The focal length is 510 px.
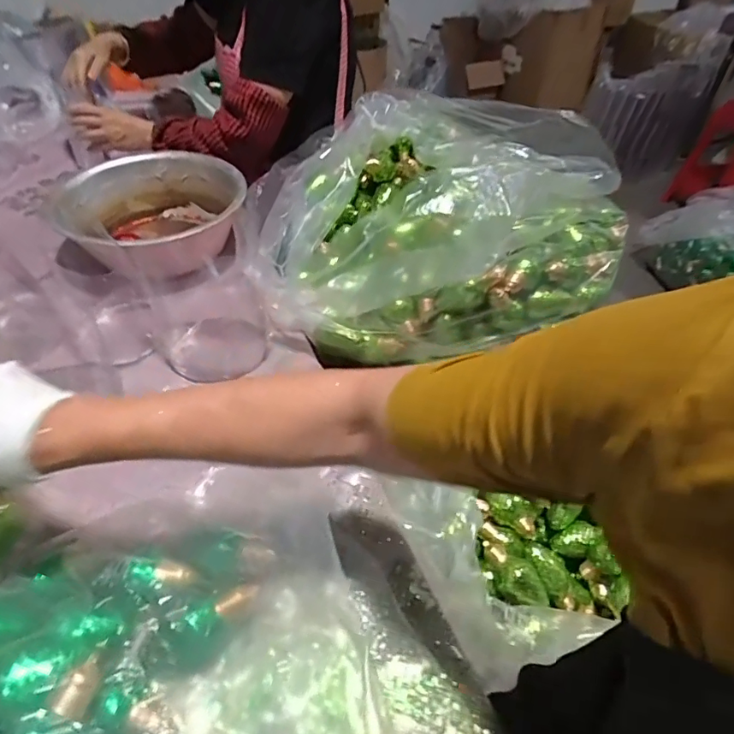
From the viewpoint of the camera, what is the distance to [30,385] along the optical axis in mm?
365

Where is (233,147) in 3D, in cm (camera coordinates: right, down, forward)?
(-24.5, -40.4, 93.5)

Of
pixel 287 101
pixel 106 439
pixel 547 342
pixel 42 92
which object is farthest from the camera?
pixel 42 92

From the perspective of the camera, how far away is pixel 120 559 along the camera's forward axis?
1.362 feet

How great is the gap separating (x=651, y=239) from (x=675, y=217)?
0.147 m

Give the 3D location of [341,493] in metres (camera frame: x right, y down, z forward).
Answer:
(-0.026, 0.132, 0.531)

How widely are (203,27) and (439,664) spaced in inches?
49.68

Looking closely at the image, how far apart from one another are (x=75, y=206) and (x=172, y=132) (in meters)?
0.241

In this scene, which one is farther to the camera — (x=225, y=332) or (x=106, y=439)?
(x=225, y=332)

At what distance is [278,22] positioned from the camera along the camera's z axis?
0.937 m

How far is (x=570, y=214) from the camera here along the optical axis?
0.719 m

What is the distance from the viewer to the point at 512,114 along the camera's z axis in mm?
884

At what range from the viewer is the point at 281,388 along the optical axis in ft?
1.172

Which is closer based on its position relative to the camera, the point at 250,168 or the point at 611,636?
the point at 611,636

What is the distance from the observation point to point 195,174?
0.884 m

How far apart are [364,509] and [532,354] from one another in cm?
32.5

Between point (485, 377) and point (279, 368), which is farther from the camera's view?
point (279, 368)

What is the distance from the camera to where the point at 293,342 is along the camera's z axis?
0.696 metres

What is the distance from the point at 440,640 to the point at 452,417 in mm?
260

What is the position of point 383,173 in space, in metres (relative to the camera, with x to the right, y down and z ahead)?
(0.030, -0.351, 0.920)

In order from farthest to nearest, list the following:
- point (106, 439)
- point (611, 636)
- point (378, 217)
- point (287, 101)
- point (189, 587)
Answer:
1. point (287, 101)
2. point (378, 217)
3. point (611, 636)
4. point (189, 587)
5. point (106, 439)

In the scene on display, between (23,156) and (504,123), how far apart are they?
0.989m

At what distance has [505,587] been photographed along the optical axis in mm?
649
